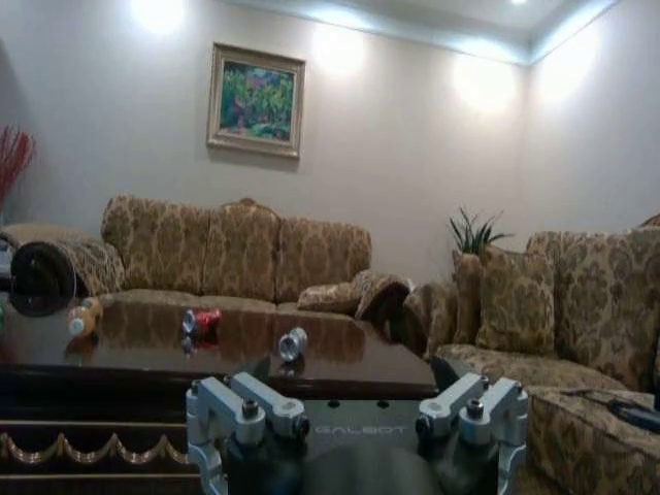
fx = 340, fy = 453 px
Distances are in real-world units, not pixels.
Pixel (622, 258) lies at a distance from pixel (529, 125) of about 205 centimeters.
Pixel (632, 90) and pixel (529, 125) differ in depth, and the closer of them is pixel (632, 90).
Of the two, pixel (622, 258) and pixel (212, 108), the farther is pixel (212, 108).
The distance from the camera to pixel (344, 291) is 225 centimeters.
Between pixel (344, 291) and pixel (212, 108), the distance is 168 centimeters.
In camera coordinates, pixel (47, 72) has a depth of 264 centimeters.
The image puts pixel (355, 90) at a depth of 306 centimeters.
